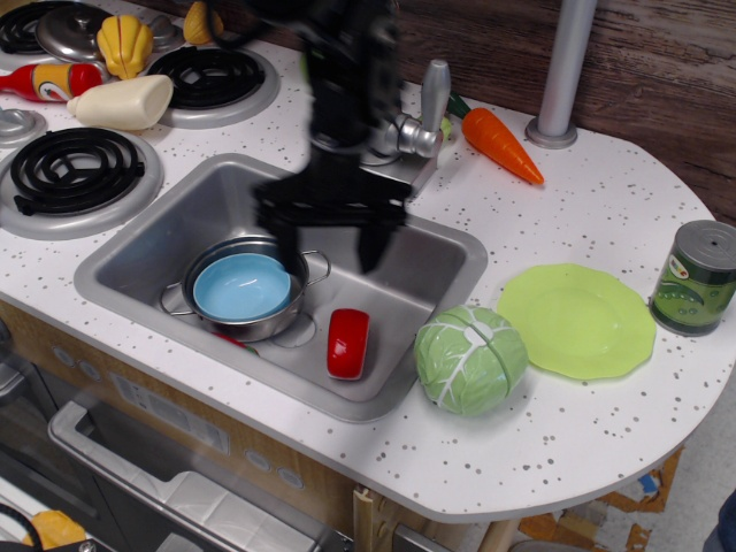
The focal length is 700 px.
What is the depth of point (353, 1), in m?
0.319
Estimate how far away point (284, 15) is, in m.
0.282
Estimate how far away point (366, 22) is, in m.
0.333
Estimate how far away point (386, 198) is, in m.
0.441
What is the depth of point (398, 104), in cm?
40.9
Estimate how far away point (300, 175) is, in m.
0.446
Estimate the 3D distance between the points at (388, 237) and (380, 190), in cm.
3.3
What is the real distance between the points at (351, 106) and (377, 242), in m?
0.107
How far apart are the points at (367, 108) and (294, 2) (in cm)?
11.7
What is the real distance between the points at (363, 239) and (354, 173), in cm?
7.0
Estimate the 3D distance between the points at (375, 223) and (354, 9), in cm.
15.7
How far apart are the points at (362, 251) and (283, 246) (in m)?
0.060
